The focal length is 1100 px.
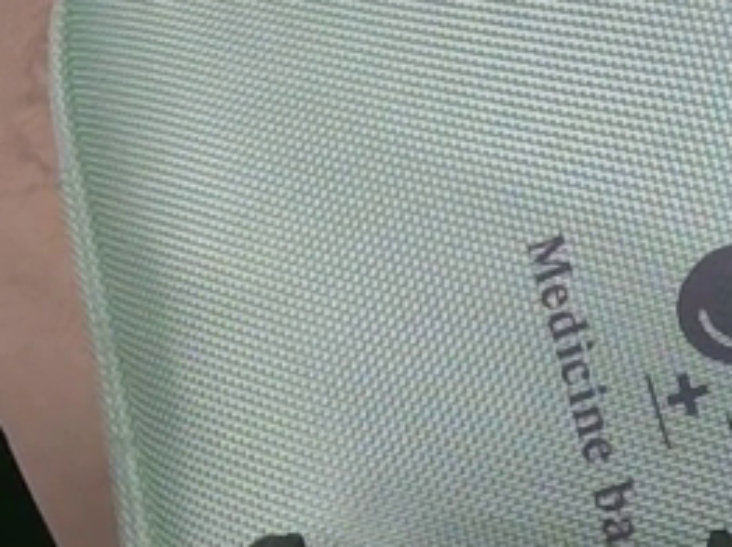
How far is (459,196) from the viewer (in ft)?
0.564

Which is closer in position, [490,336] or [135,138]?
[490,336]

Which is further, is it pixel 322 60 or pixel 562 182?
pixel 322 60

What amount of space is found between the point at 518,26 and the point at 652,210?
0.038 meters

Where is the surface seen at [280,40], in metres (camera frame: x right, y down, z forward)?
(-0.014, -0.039, 0.196)

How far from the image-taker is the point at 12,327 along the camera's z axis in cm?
35.0

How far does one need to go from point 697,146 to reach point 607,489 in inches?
1.99

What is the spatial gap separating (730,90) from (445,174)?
0.147 feet

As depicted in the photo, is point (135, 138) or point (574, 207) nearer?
point (574, 207)

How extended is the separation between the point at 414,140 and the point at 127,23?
6.7 cm

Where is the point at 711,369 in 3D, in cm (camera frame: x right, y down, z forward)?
(4.7, 1.3, 14.6)

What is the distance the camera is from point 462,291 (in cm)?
16.8

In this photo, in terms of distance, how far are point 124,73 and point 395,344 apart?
0.259ft

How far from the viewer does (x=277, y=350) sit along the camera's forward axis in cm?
18.1

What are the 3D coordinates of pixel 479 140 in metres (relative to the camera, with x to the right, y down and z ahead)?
(0.018, -0.020, 0.173)

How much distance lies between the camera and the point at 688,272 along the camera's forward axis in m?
0.151

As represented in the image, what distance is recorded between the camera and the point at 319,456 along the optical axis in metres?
0.172

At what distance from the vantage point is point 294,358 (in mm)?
179

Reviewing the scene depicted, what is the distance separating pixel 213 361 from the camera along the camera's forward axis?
0.614 feet

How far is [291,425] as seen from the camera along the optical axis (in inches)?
6.94

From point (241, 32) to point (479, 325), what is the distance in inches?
2.82
